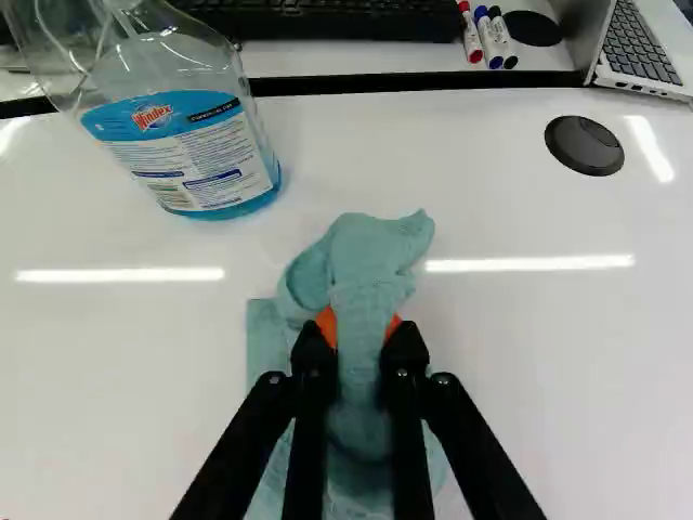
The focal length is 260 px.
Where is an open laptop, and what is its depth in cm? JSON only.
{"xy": [640, 48], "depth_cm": 33.0}
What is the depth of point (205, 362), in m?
0.198
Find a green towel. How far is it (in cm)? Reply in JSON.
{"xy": [374, 260], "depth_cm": 16.1}
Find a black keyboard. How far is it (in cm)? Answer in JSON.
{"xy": [325, 16], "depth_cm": 31.9}
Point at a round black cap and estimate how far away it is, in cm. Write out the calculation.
Pixel: (586, 145)
Edges: (547, 125), (622, 166)
Size in the image = √((622 − 547)² + (166 − 125)²) = 85 px
True size ≈ 9.1 cm
Depth = focal length × true size / size in the image = 260 × 9.1 / 85 = 27.8 cm
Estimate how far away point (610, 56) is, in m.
0.317
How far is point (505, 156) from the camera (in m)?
0.281
